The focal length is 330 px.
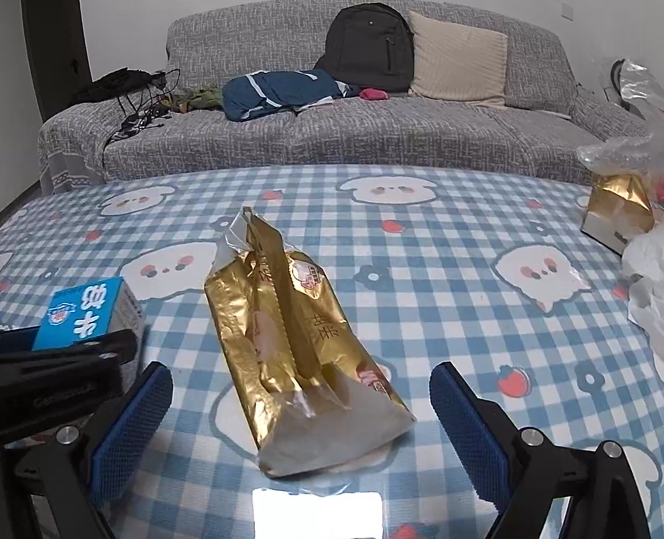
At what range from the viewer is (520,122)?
940 millimetres

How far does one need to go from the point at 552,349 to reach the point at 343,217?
0.747ft

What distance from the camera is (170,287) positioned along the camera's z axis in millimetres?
251

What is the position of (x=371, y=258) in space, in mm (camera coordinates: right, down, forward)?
(33, -10, 277)

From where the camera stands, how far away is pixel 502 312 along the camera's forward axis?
0.227 metres

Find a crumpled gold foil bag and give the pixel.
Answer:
(296, 351)

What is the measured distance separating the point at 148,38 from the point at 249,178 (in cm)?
157.9

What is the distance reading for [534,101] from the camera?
114.7 centimetres

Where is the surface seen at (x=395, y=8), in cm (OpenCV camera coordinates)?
(30.0, -111.3, 106.8)

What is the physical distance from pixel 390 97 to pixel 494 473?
122.1 cm

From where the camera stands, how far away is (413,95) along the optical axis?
1096 millimetres

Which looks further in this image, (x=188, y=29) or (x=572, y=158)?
(x=188, y=29)

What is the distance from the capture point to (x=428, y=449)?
15.2cm

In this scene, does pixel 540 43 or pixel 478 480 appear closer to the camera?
pixel 478 480

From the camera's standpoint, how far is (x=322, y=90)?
1016mm

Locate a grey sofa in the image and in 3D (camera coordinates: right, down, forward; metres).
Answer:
[349, 137], at (0.049, -0.335, 0.789)

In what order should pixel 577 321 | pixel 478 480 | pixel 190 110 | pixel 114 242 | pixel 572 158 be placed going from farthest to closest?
pixel 190 110 → pixel 572 158 → pixel 114 242 → pixel 577 321 → pixel 478 480

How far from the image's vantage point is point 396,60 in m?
1.083

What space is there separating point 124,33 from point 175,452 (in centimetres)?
199.6
